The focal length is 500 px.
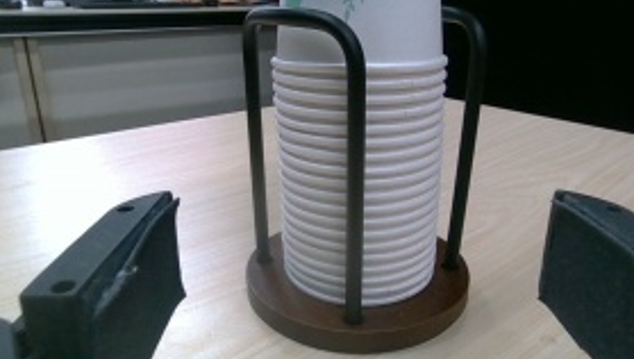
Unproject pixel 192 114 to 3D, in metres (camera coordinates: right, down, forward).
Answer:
(-0.434, -0.224, 1.711)

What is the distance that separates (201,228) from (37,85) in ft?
4.36

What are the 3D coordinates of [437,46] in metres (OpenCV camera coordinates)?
(0.046, -0.051, 0.190)

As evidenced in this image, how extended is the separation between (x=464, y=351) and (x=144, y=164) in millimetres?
309

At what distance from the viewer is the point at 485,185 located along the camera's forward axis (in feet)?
1.24

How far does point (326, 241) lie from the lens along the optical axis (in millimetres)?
203

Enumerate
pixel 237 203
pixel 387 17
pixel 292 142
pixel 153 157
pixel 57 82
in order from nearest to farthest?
pixel 387 17 < pixel 292 142 < pixel 237 203 < pixel 153 157 < pixel 57 82

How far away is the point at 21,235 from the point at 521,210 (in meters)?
0.32

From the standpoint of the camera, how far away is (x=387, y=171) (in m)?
0.19

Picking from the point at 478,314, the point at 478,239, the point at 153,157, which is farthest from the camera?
the point at 153,157

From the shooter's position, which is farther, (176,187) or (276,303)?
(176,187)

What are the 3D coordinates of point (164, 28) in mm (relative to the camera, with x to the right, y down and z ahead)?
(-465, -460, 1504)

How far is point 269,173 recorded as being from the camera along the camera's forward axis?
15.53 inches

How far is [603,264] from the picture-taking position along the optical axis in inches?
3.23

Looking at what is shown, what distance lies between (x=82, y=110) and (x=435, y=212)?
1.49 meters

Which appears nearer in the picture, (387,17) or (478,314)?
(387,17)

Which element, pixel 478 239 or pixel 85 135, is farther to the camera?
pixel 85 135

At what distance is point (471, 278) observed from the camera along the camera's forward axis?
9.98 inches

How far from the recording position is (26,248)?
0.28 m

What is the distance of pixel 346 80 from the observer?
0.17 m

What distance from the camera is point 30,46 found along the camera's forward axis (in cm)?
134.9

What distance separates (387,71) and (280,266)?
113mm
